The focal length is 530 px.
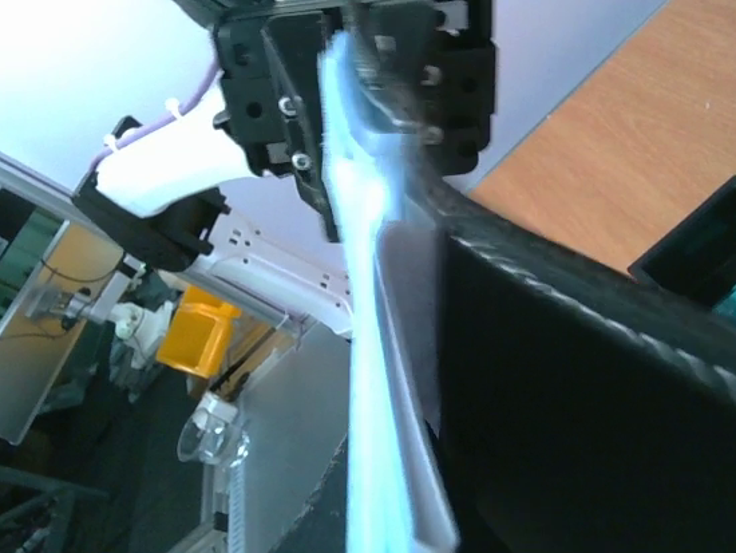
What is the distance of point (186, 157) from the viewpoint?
385 millimetres

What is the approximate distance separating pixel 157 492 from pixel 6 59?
2885 millimetres

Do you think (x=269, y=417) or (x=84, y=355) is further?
(x=84, y=355)

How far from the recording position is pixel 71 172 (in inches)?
30.52

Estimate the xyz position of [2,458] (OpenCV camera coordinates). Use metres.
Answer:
(-2.471, 1.228, 3.653)

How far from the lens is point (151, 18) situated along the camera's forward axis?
66.8 centimetres

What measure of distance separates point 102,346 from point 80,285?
15.973 ft

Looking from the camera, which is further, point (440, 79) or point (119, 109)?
point (119, 109)

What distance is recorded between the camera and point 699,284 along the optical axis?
1.533ft

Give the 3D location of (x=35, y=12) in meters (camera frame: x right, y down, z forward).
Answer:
(-0.408, -0.324, 0.643)

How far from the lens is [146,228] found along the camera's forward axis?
47.4 cm

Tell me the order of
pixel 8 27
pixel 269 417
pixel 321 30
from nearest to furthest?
pixel 321 30, pixel 8 27, pixel 269 417

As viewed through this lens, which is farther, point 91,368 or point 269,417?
point 91,368

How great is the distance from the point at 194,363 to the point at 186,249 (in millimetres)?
612

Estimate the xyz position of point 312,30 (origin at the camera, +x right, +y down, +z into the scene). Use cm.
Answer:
(-1.7, -7.6, 16.1)

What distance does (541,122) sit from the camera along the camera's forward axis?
2.546ft

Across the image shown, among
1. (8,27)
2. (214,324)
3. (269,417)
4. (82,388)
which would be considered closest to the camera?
(8,27)

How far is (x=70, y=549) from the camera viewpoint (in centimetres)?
342.4

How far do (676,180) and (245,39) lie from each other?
1.761 feet

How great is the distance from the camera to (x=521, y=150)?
2.553 ft

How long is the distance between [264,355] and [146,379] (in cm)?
343.4

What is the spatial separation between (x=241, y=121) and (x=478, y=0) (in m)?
0.098

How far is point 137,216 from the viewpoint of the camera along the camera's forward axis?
0.465 m
